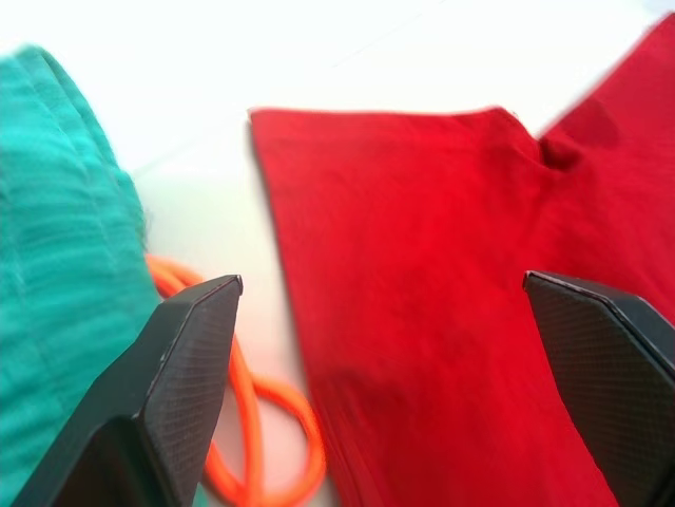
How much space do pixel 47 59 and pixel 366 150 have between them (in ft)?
0.40

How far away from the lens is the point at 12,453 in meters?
0.08

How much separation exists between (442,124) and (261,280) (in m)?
0.12

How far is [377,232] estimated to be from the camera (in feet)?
0.52

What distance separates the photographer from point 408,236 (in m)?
0.16

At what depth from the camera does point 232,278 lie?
3.66 inches

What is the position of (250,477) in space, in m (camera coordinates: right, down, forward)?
(-0.021, 0.055, 0.101)

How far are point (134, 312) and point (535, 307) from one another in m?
0.10

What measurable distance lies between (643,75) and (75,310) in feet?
1.11

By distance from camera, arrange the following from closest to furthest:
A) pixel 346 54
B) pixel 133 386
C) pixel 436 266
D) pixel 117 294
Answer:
pixel 133 386
pixel 117 294
pixel 436 266
pixel 346 54

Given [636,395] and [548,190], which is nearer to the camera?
[636,395]

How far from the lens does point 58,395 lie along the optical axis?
8.7cm

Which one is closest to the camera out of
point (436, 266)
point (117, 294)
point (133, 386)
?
point (133, 386)

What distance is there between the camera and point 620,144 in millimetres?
216

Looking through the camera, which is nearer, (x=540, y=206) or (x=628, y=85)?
(x=540, y=206)

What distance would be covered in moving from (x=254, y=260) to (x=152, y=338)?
0.256ft

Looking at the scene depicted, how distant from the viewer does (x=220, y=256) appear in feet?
0.46

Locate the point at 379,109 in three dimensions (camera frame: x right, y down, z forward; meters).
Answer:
(0.020, -0.070, 0.203)

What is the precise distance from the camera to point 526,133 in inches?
8.13

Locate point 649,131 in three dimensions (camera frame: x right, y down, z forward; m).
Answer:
(0.174, -0.068, 0.227)

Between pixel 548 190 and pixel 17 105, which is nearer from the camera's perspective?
pixel 17 105

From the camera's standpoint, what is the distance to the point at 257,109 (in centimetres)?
18.8

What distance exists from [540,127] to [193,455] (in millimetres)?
222
